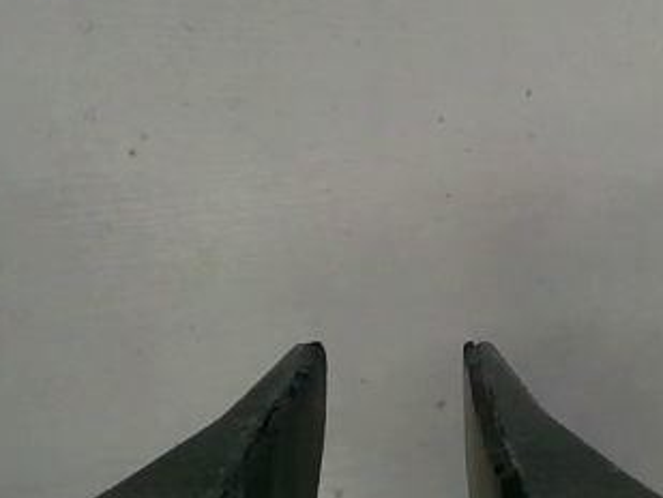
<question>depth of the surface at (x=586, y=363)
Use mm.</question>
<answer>approx. 343 millimetres</answer>
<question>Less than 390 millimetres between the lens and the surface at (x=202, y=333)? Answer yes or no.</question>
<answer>yes</answer>
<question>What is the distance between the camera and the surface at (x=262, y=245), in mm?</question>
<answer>approx. 303 millimetres</answer>
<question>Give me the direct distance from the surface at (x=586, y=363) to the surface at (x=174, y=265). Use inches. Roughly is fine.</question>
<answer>approx. 7 inches</answer>
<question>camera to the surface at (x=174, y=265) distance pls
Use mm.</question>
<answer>approx. 292 millimetres</answer>
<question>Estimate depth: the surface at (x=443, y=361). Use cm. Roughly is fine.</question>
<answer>approx. 32 centimetres</answer>
